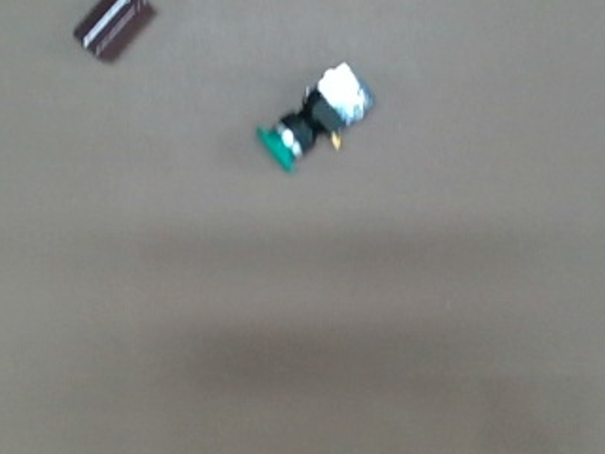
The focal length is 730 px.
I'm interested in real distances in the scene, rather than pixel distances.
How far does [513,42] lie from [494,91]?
0.117 feet

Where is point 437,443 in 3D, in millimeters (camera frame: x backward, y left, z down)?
(-555, -101, 162)

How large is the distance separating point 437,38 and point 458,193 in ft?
0.36

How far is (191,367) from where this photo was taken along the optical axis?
541 mm

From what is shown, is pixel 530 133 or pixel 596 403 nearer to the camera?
pixel 530 133

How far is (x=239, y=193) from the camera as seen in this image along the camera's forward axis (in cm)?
52.1

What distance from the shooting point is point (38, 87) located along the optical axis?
505 mm

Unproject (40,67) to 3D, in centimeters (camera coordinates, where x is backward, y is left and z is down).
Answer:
(-50.3, 18.4, -11.2)

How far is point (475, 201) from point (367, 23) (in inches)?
5.77

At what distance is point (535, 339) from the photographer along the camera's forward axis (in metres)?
0.54

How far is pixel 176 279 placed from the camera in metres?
0.53

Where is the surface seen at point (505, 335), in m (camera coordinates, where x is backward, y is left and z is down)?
(-0.543, -0.149, 0.079)

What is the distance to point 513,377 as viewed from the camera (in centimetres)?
54.9

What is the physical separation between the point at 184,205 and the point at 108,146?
0.07 meters

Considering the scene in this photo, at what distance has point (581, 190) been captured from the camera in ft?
1.73

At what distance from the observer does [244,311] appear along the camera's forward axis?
1.756ft

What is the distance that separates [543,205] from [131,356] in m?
0.32

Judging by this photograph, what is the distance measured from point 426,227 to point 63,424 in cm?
30.7

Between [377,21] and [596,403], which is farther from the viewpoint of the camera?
[596,403]

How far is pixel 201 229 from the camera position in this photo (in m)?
0.53

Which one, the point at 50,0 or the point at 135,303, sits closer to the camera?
the point at 50,0
